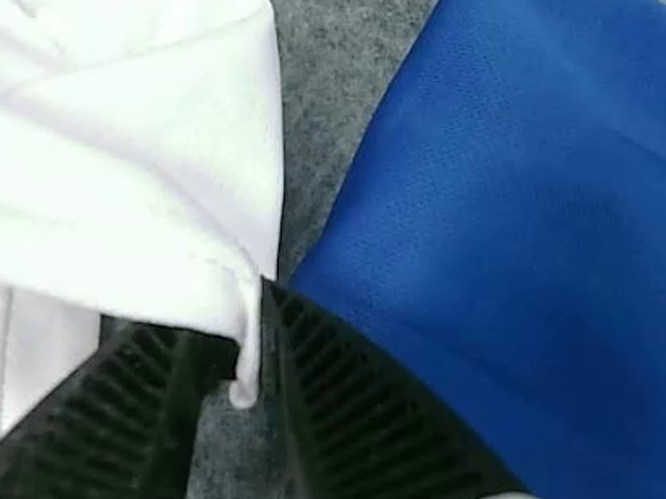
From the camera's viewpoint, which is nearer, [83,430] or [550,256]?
[83,430]

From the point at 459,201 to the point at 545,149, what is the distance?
24 millimetres

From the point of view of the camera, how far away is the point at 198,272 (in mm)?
130

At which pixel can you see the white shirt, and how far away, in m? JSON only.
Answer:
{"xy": [29, 148], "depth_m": 0.130}

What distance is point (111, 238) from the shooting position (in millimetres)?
130

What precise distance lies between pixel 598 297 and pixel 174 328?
0.292ft

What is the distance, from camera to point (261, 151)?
151 mm

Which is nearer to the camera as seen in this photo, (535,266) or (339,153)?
(535,266)

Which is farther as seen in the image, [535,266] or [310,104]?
[310,104]

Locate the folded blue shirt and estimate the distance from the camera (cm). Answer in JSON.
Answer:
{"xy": [563, 230], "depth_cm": 15.9}

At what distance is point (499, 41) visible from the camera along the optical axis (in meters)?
0.172

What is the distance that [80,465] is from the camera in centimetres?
9.0

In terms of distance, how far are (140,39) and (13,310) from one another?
0.061 meters

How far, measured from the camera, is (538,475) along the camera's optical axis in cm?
15.0

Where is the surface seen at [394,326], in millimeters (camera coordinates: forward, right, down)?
(149, 12, 15)

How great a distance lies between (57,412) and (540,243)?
0.103m

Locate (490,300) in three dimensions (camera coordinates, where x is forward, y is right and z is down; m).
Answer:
(0.153, 0.032, 0.010)

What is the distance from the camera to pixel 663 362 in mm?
158

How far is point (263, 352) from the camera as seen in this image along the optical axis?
5.28 inches
